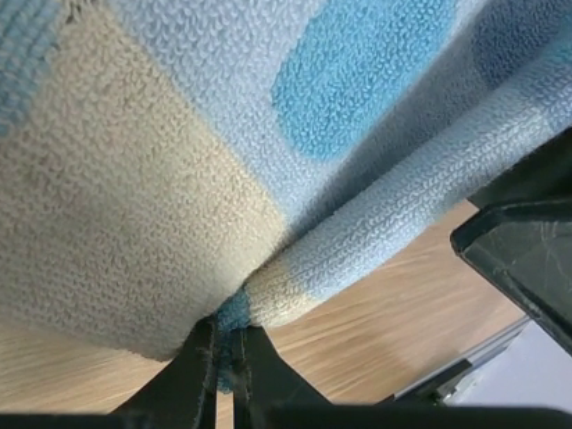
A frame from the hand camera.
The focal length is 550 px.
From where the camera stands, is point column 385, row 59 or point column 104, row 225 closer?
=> Point column 104, row 225.
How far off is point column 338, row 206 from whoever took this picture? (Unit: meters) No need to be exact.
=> 0.14m.
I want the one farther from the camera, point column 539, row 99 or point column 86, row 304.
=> Point column 539, row 99.
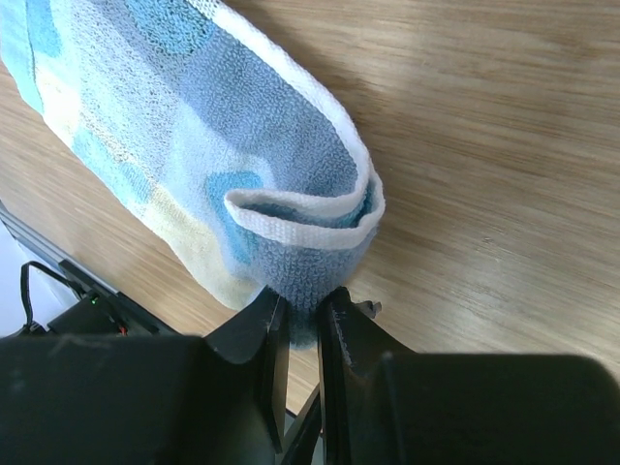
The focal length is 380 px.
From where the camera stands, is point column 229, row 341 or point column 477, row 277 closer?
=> Point column 229, row 341.
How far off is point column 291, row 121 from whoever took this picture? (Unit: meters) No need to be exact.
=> 0.13m.
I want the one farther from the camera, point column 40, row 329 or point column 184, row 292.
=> Point column 40, row 329.
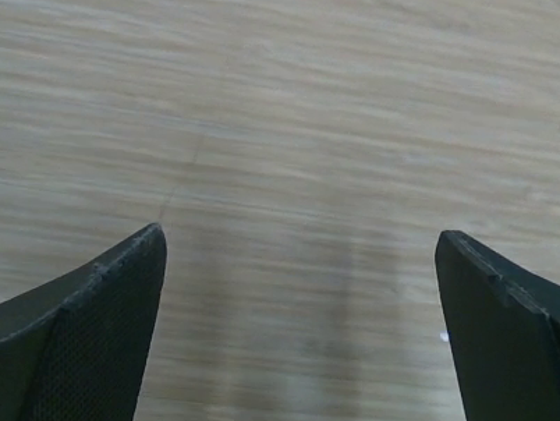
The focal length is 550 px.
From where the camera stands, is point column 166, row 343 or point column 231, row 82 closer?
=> Point column 166, row 343.
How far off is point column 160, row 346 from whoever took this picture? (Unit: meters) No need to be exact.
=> 0.18m.
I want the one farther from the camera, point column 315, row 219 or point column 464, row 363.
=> Point column 315, row 219.
